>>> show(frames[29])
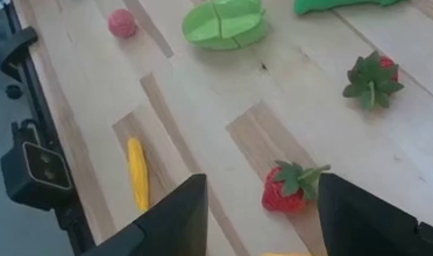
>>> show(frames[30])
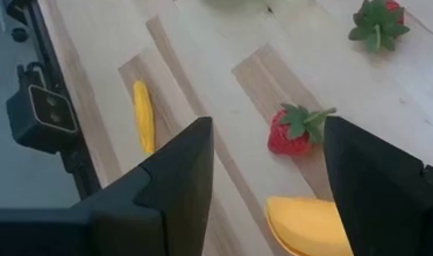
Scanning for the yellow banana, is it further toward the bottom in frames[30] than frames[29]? no
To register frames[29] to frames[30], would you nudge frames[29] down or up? up
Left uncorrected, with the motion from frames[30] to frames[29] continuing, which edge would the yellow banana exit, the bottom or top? bottom
